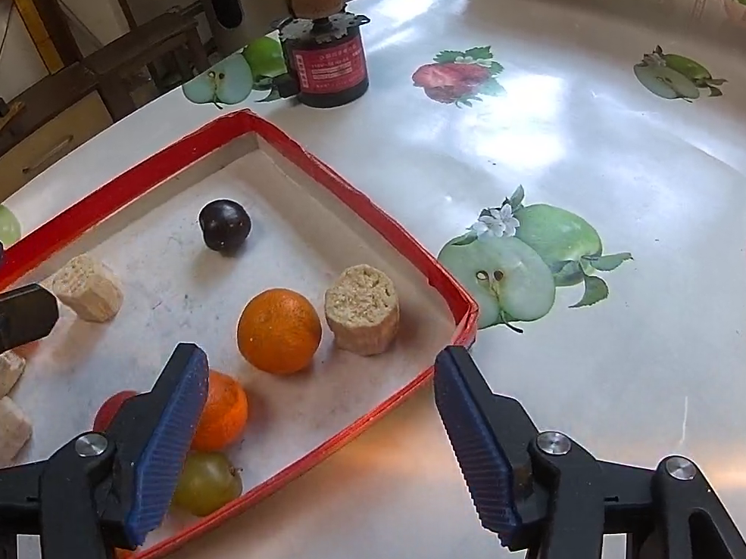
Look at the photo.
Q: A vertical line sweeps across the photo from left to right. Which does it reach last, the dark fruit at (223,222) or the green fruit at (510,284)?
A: The green fruit.
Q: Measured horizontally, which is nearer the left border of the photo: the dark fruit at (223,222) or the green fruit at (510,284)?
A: The dark fruit.
